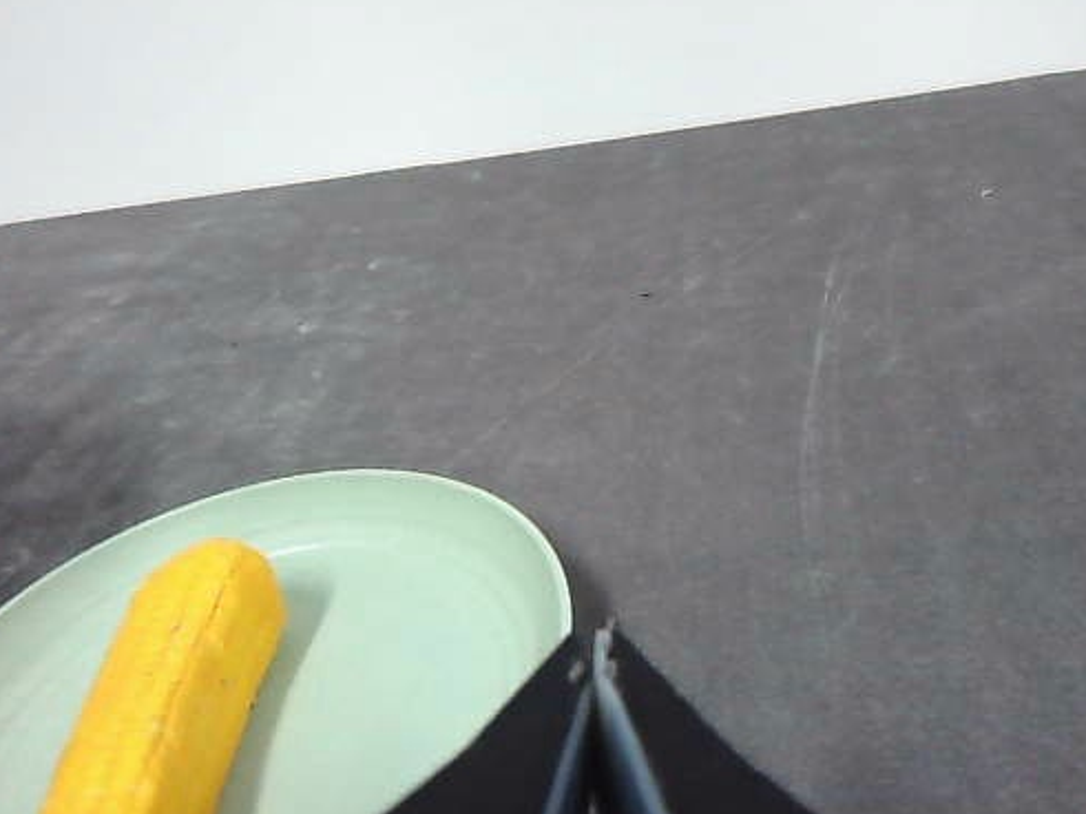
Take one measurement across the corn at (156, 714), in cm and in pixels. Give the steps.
Physical size: about 4.0 cm
Edge pixels: (92, 690), (237, 744)
Apparent size = sqrt((237 - 92)^2 + (744 - 690)^2) = 155 px
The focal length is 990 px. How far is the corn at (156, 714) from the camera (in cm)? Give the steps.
Distance = focal length * physical size / apparent size = 990 * 4.0 / 155 = 25.5 cm
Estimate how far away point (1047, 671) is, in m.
0.269
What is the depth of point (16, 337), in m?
0.601
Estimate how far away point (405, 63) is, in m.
0.731
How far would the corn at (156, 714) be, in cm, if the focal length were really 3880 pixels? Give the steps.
Distance = focal length * physical size / apparent size = 3880 * 4.0 / 155 = 100.1 cm
